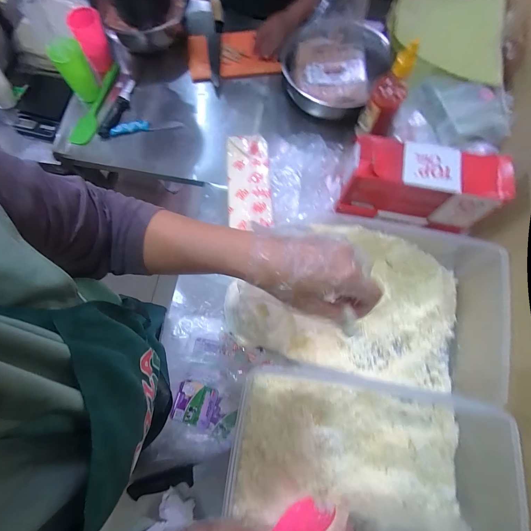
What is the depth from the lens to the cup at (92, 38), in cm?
70.0
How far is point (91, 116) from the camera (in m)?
0.725
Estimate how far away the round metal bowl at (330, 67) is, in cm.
69.0
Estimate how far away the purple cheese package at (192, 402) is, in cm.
54.7
